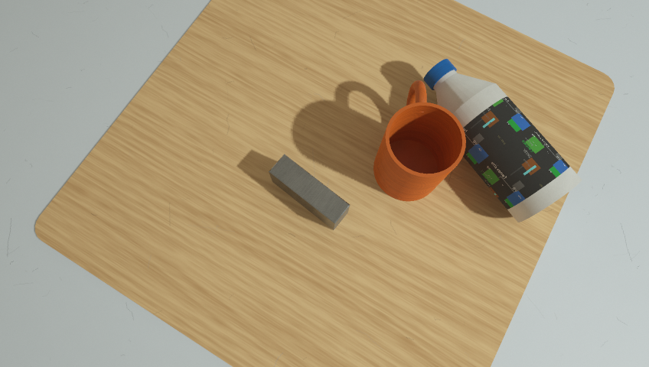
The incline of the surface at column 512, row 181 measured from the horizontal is 53°.
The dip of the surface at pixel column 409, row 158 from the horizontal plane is 0°.
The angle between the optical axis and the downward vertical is 16°.
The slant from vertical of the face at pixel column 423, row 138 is 0°.
